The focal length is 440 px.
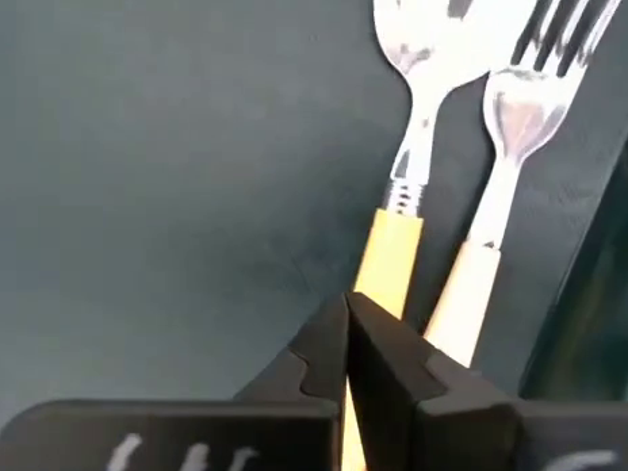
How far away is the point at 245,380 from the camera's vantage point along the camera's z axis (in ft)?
0.43

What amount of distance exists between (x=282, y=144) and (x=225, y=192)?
21mm

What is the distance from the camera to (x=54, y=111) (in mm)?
124

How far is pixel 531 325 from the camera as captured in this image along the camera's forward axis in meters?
0.12

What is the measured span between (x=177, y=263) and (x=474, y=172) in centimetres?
8.8

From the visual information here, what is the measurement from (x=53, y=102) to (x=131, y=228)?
0.142 ft

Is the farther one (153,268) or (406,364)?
(153,268)

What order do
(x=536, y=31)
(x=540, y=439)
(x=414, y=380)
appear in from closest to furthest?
(x=540, y=439)
(x=414, y=380)
(x=536, y=31)

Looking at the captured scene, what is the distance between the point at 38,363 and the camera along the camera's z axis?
136 millimetres

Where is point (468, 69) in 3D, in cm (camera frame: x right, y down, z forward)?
(4.0, -4.3, 11.3)

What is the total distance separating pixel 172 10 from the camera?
118 mm

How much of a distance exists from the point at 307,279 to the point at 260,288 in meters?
0.01

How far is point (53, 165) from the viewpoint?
0.13 m

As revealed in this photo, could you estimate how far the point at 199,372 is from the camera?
5.21 inches

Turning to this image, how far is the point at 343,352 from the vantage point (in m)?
0.07

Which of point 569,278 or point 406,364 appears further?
point 569,278

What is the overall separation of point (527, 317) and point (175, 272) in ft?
0.33

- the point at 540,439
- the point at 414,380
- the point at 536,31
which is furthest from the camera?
the point at 536,31

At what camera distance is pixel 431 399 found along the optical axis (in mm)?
57

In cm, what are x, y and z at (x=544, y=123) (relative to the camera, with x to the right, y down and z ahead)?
(6.0, -2.9, 11.4)

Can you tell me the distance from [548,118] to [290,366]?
94mm

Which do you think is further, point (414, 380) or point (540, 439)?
point (414, 380)

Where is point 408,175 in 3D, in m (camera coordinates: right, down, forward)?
(0.025, -0.016, 0.119)
